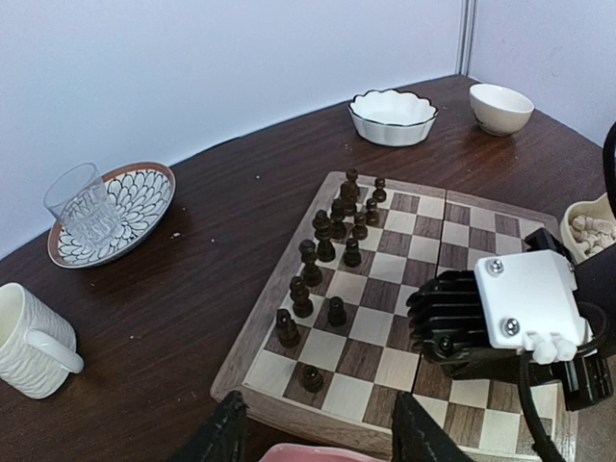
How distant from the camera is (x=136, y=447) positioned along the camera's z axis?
0.208 meters

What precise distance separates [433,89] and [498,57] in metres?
0.232

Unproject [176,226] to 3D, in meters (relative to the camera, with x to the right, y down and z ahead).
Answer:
(-0.180, -0.018, 0.388)

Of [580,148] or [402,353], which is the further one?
[580,148]

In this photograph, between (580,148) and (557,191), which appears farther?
(580,148)

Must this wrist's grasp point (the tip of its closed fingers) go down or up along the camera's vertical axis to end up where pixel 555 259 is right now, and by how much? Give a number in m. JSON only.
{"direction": "up", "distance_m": 0.044}

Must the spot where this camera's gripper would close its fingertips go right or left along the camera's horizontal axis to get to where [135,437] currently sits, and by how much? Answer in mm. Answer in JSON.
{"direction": "left", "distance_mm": 158}

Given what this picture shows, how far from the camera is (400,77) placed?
26.02 inches

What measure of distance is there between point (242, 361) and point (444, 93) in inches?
25.43

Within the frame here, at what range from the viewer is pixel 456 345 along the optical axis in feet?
0.353

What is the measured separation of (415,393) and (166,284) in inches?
10.62

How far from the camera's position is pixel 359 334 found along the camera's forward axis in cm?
24.6

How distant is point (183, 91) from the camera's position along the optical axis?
45.4 cm

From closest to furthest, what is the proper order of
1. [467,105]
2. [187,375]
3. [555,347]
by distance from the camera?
[555,347]
[187,375]
[467,105]

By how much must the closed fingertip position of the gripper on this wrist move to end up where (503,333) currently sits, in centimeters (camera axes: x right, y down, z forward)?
(6.8, -1.8, 1.0)

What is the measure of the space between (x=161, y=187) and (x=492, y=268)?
1.400ft

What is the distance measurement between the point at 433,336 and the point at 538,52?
30.79 inches

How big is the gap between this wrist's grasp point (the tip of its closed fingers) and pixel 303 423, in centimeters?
13.2

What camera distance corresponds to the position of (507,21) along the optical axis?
0.560 meters

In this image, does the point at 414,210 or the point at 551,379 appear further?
the point at 414,210

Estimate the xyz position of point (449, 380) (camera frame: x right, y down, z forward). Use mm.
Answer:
(98, 104, 211)

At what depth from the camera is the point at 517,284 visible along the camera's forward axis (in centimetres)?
11.6

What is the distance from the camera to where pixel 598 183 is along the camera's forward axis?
385 millimetres

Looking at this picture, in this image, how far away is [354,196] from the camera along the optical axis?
323 mm

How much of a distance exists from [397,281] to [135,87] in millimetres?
461

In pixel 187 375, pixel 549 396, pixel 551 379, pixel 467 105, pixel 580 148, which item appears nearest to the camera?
pixel 551 379

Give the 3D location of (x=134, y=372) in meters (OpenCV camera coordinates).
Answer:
(-0.173, 0.125, 0.257)
